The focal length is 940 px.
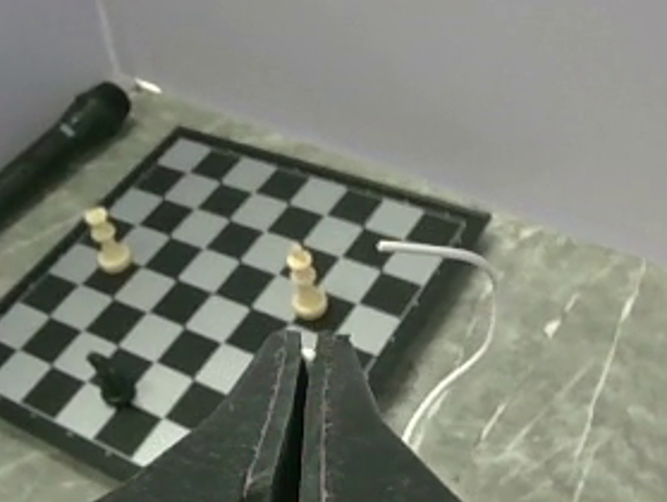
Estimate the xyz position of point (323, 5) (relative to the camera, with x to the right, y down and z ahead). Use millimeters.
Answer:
(-7, -193, 740)

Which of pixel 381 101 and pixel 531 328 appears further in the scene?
pixel 381 101

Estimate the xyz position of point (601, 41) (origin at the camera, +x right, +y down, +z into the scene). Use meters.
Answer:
(0.174, -0.136, 0.608)

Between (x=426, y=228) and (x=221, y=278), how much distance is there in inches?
6.43

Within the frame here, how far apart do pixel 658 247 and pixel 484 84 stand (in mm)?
177

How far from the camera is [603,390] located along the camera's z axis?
2.067 ft

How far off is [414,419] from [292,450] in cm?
54.7

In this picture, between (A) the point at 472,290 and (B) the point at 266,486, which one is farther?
(A) the point at 472,290

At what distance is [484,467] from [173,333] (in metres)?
0.24

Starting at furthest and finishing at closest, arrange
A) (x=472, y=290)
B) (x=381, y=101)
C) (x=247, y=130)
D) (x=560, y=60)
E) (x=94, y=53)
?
1. (x=94, y=53)
2. (x=247, y=130)
3. (x=381, y=101)
4. (x=472, y=290)
5. (x=560, y=60)

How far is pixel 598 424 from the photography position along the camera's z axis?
61.2 centimetres

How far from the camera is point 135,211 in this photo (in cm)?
79.7

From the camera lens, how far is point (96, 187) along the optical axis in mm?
859

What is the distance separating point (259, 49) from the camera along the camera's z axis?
82.6cm

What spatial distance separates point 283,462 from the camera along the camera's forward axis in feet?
0.32

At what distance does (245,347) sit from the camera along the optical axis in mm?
674

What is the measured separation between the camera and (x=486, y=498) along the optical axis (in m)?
0.59

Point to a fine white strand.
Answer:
(455,254)
